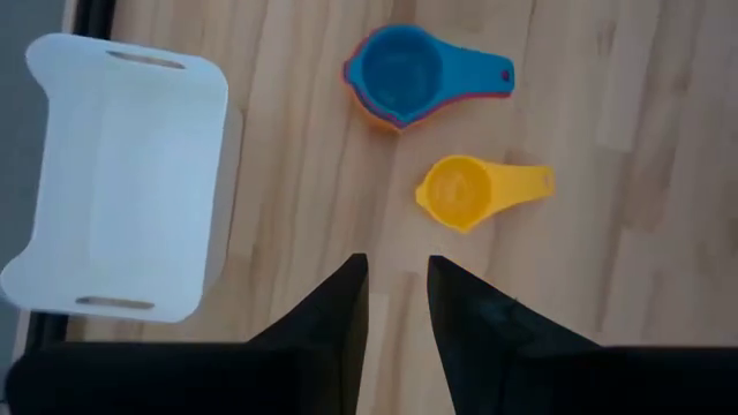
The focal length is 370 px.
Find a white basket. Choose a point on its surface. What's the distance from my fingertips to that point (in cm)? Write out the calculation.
Where the fingertips would meet: pixel (406, 276), depth ≈ 11.0 cm
White basket: pixel (121, 258), depth ≈ 33.7 cm
Forward = object depth - fingertip depth = 33.7 - 11.0 = 22.7 cm
Right of the fingertips ≈ -23.7 cm
Down from the fingertips ≈ 2.5 cm
Distance = sqrt(forward^2 + right^2 + down^2) = sqrt(22.7^2 + (-23.7)^2 + 2.5^2) = 32.9 cm
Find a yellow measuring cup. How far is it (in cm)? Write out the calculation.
Position in the image: (469, 188)
Edges: (480, 222), (488, 162)
Size in the image = sqrt((488 - 480)^2 + (222 - 162)^2) = 61 px
True size ≈ 5.5 cm
Depth = focal length * true size / size in the image = 370 * 5.5 / 61 = 33.4 cm
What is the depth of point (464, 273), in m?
0.09
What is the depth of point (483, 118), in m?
0.37
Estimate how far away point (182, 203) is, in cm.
34.2
